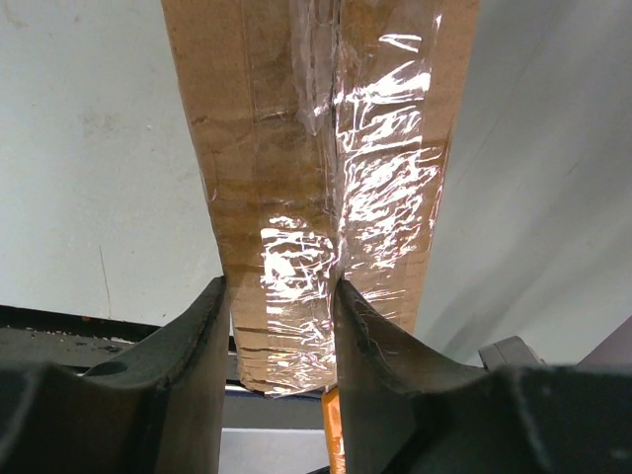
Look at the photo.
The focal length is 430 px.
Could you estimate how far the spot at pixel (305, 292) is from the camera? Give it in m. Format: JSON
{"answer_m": 0.149}
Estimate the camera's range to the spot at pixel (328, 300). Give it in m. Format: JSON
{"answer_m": 0.152}
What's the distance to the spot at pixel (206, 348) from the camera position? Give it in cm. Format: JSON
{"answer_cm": 9.1}
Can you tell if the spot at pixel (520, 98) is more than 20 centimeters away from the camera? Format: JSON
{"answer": true}
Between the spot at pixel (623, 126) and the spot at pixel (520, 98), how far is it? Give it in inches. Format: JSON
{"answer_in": 5.1}
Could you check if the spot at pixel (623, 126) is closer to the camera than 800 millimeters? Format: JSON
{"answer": true}
